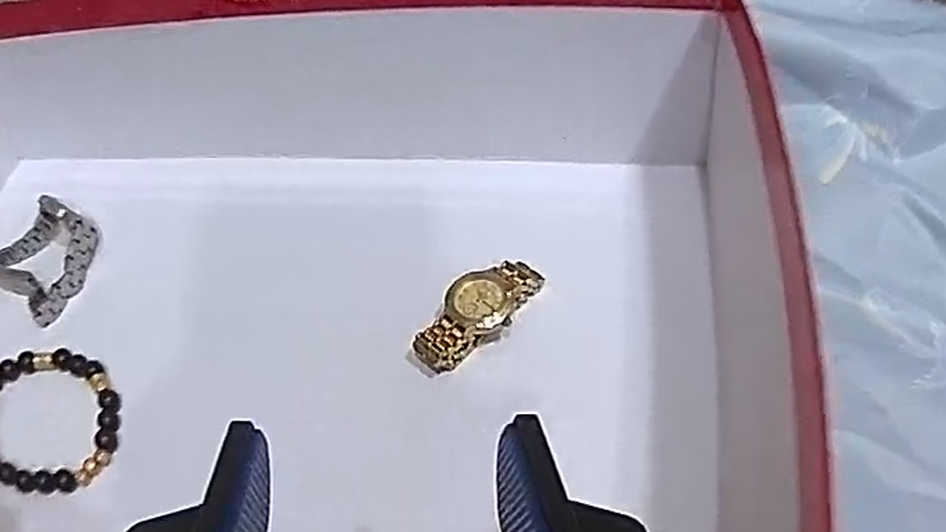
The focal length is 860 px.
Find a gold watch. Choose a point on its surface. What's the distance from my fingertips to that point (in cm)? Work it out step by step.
Where the fingertips would meet: at (388, 474), depth ≈ 12.9 cm
Gold watch: at (481, 302), depth ≈ 27.8 cm
Forward = object depth - fingertip depth = 27.8 - 12.9 = 14.9 cm
Right of the fingertips ≈ 3.1 cm
Down from the fingertips ≈ -1.5 cm
Straight-line distance = √(forward² + right² + down²) = √(14.9² + 3.1² + (-1.5)²) = 15.3 cm
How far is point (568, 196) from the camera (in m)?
0.32
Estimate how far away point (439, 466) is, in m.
0.25
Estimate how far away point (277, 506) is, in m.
0.25
